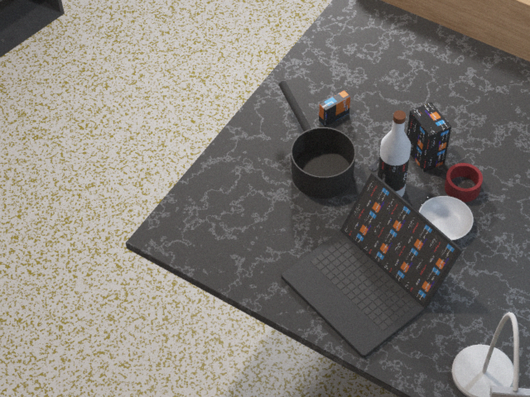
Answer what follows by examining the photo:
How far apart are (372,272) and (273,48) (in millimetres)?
1927

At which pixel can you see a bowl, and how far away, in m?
(448, 216), 2.859 m

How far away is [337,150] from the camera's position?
297.7cm

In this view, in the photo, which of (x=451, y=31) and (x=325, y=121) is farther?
(x=451, y=31)

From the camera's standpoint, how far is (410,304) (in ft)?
8.829

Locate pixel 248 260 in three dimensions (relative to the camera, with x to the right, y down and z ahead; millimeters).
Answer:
(-43, 157, 2792)

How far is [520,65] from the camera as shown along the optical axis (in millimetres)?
3177

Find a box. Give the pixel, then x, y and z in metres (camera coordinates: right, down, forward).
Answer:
[428, 136], at (0.422, -0.159, 2.838)

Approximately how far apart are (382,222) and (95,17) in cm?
228.0

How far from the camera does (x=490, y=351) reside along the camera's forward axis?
8.140ft

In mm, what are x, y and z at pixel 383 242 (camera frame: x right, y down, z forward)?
(296, 110, 2739)

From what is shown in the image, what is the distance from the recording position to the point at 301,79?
10.363ft

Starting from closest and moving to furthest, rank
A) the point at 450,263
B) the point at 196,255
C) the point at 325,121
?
1. the point at 450,263
2. the point at 196,255
3. the point at 325,121

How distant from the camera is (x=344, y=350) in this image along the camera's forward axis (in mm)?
2634

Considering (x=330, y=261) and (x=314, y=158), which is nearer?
(x=330, y=261)

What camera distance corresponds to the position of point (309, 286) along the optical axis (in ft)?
8.951

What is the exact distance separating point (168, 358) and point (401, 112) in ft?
4.530

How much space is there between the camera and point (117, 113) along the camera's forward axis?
4.292m

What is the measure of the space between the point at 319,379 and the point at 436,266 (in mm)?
1067
